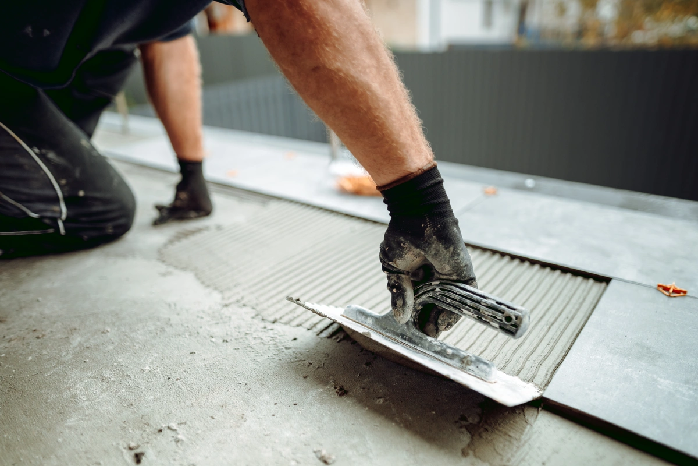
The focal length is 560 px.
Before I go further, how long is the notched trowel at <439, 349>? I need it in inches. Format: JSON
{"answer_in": 11.1}

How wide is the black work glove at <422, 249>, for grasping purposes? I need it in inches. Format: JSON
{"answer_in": 3.4}

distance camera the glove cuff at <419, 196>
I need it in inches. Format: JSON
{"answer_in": 22.2}

